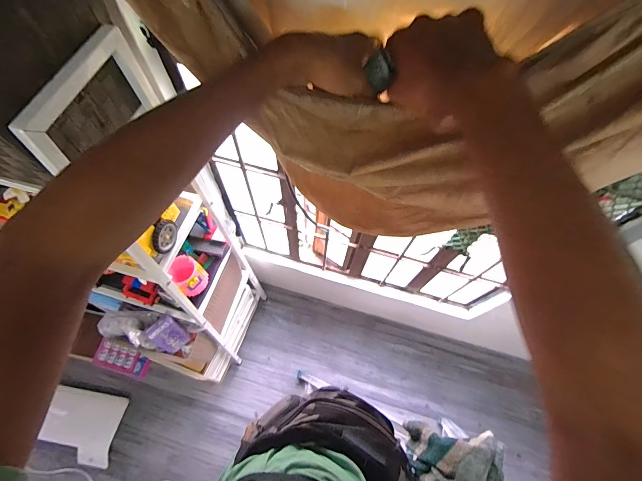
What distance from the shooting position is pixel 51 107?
1.311 feet

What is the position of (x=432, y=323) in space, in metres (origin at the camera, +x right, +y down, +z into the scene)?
(0.588, 0.435, 1.702)

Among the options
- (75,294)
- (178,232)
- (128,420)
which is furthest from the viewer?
(128,420)

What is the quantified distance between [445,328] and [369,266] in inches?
23.85

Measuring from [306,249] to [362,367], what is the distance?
73.9 centimetres

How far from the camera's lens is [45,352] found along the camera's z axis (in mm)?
187

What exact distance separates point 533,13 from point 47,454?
2.171 metres

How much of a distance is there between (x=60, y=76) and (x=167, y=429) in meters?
1.672

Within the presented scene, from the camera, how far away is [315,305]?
5.902ft

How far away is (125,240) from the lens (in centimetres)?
23.7

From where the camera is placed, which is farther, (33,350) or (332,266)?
(332,266)

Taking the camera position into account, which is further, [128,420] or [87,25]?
[128,420]

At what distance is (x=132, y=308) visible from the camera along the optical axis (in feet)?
3.660

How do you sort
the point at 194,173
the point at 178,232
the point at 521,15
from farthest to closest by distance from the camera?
the point at 178,232 > the point at 521,15 > the point at 194,173

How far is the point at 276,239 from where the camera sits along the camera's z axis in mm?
1458

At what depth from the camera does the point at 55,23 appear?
0.400m

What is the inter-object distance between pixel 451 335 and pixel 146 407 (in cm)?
156.1

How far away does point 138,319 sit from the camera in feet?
3.448

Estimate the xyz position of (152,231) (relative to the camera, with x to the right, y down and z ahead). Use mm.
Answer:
(-377, -20, 722)

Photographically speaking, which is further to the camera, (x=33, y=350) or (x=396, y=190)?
(x=396, y=190)

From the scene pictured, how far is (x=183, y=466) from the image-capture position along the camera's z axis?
1.512m

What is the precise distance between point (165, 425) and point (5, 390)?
173.4 cm

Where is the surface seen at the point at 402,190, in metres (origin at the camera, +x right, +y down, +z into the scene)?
(0.117, -0.073, 0.467)
